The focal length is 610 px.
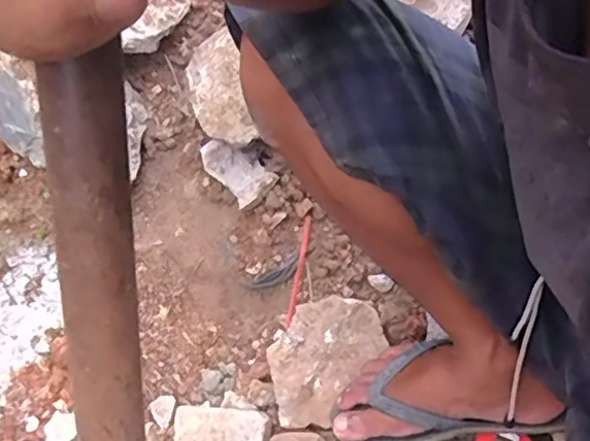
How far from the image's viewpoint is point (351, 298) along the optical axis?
74.1cm

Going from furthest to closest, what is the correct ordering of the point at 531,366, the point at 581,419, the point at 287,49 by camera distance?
the point at 531,366 → the point at 287,49 → the point at 581,419

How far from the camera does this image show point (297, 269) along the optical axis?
2.494 ft

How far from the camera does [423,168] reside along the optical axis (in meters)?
0.46

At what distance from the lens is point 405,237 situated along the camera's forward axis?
516mm

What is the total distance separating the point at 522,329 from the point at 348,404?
22.9cm

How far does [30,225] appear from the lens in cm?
81.9

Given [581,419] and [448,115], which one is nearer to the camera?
[581,419]

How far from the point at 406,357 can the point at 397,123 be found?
299 mm

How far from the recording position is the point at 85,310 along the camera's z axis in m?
0.18

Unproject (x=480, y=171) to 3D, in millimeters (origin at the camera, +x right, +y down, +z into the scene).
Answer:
(144, -38, 474)

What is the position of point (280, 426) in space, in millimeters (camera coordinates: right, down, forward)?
(-18, 241, 714)

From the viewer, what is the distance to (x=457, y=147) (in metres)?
0.47

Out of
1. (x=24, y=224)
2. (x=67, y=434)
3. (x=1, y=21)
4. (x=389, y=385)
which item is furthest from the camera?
(x=24, y=224)

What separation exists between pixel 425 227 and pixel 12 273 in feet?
1.99

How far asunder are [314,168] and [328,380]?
0.31 metres

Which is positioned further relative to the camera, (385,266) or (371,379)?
(371,379)

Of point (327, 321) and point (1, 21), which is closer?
point (1, 21)

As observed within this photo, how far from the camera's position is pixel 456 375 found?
58.4cm

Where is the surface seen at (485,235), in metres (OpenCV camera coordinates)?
(0.149, 0.012, 0.476)

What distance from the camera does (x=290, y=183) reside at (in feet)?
2.50

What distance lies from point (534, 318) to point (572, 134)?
0.29 m
